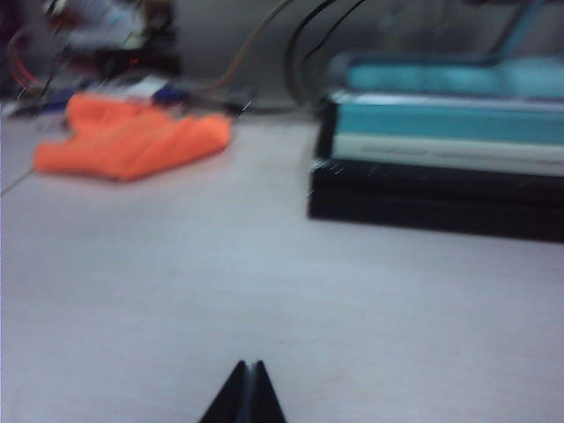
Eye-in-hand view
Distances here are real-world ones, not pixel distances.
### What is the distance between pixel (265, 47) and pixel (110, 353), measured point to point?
452 millimetres

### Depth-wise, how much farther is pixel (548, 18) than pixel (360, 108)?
108 millimetres

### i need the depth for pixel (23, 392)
237 millimetres

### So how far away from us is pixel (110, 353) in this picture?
260 millimetres

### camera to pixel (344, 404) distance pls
232 millimetres

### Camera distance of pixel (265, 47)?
566 millimetres

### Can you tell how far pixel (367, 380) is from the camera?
245 millimetres

